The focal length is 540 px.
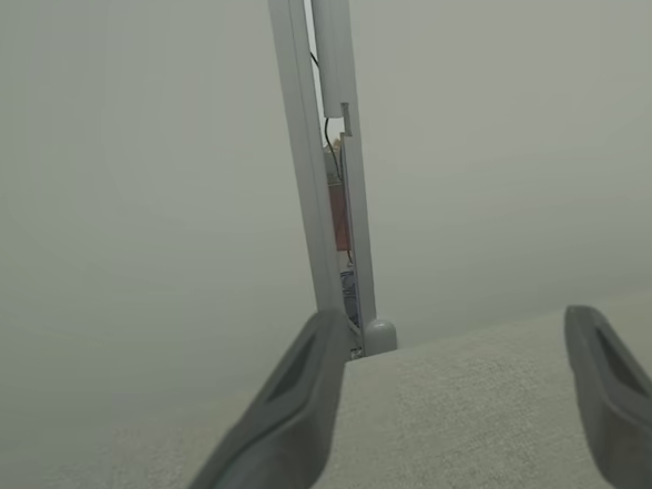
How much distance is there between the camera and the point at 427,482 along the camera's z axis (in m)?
0.246

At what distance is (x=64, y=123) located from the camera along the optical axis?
21.88 inches

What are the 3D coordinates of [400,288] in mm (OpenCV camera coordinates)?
(93, 53, 677)

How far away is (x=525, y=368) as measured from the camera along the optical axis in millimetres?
325

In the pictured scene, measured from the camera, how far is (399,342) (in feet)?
2.309

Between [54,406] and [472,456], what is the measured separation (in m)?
0.524

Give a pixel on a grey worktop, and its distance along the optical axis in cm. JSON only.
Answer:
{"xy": [467, 480], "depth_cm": 24.1}

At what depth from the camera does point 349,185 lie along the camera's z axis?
2.048 feet

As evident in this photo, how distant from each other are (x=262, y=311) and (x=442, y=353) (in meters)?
0.311

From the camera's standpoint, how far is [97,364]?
634mm

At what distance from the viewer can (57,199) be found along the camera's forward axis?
575 mm

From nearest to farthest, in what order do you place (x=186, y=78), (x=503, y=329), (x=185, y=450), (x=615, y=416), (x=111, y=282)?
(x=615, y=416) → (x=185, y=450) → (x=503, y=329) → (x=186, y=78) → (x=111, y=282)

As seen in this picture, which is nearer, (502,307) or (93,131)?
(93,131)

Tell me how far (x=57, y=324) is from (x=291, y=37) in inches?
14.40

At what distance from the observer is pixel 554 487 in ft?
0.737

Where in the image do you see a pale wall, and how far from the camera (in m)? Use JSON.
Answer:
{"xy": [33, 82], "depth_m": 0.542}

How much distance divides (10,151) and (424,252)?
0.411 m

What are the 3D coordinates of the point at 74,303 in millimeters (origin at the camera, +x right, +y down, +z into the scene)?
(-241, 59, 609)

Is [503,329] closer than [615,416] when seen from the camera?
No
